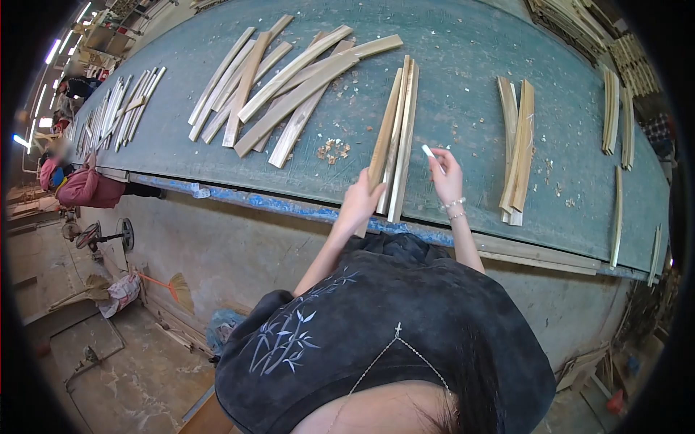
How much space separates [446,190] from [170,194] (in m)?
2.170

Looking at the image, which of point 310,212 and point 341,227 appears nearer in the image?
point 341,227

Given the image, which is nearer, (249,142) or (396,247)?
(396,247)

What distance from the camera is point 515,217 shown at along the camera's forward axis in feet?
1.452

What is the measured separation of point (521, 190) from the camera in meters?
0.403

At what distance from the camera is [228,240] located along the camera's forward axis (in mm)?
1482

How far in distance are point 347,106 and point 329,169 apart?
6.98 inches

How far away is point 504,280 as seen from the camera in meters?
1.208

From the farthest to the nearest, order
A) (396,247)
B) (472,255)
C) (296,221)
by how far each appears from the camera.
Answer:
(296,221) > (396,247) > (472,255)

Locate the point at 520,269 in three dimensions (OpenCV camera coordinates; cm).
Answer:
(129.6, 37.5, 126.1)

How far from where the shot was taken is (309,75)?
49.8cm

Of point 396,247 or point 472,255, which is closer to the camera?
point 472,255

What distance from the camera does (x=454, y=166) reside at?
0.363 m

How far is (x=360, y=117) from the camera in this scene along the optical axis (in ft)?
1.726

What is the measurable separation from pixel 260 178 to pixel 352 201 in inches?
11.80

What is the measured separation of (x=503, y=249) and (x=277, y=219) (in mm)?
1248

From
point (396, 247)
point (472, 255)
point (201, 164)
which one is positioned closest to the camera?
point (472, 255)

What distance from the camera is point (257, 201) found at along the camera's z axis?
60.5cm

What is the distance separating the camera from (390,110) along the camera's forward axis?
44.2 cm

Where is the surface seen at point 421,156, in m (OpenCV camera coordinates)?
(0.181, -0.154, 0.513)

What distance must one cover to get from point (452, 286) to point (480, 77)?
598 mm

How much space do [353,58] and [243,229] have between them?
52.86 inches

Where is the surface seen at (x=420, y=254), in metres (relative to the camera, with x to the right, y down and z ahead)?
(0.146, 0.071, 0.422)
